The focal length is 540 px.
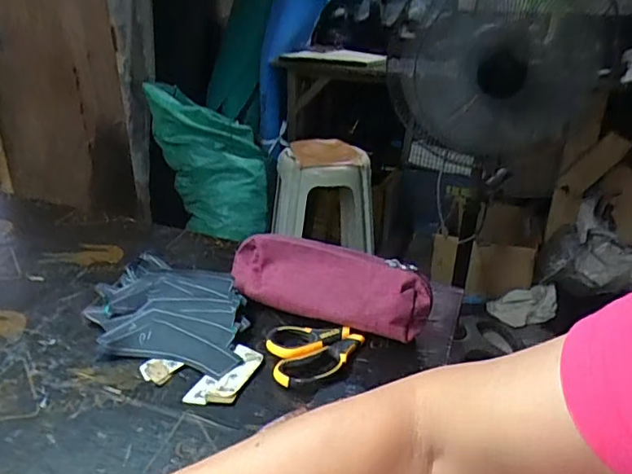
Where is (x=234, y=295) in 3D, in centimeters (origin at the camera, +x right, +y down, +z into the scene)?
(-8.9, 6.3, 58.4)

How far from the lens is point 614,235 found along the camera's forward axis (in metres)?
1.632

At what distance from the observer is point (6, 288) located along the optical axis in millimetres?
661

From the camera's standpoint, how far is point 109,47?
81.81 inches

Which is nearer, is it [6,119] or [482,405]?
[482,405]

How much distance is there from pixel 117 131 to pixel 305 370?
1.821 meters

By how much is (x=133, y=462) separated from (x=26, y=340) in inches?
8.72

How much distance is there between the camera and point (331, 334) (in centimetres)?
56.7

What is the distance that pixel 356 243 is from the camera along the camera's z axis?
6.663 feet

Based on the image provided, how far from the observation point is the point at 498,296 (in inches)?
67.95

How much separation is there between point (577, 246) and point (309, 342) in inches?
55.95

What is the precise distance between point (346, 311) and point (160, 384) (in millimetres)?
199

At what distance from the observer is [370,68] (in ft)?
5.951

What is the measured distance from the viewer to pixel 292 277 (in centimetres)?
60.9

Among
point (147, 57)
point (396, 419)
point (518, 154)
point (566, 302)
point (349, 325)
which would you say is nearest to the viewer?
point (396, 419)

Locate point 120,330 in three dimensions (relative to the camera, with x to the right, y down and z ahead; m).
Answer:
(-0.204, 0.097, 0.559)

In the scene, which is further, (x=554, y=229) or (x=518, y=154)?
(x=554, y=229)

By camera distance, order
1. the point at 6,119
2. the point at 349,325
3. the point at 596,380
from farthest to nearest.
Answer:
the point at 6,119 > the point at 349,325 > the point at 596,380

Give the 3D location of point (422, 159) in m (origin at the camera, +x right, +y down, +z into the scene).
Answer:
(0.401, -0.293, 2.025)

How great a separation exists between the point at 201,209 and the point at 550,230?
1205 millimetres

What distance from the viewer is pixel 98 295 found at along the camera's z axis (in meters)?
0.610

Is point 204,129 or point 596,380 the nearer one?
point 596,380

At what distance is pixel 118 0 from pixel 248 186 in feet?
3.269
